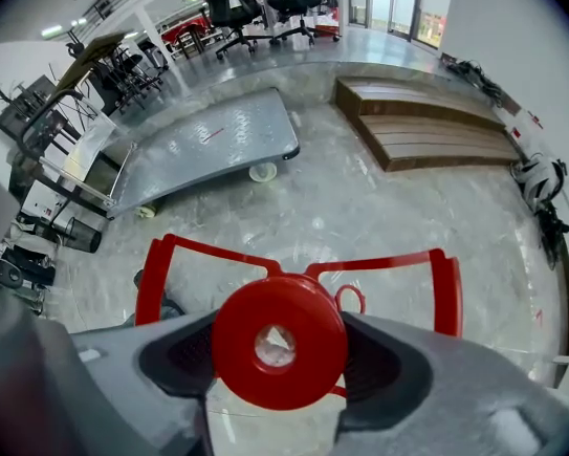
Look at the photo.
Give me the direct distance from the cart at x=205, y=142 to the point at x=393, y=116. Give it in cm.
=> Just about 98.9 cm.
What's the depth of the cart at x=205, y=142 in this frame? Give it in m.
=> Close to 0.636 m.
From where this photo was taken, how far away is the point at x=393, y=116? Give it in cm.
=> Maybe 68.2 cm.
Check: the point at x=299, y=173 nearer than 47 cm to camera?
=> no
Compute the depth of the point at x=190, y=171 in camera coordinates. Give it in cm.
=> Its depth is about 57.3 cm.
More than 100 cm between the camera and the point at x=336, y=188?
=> no
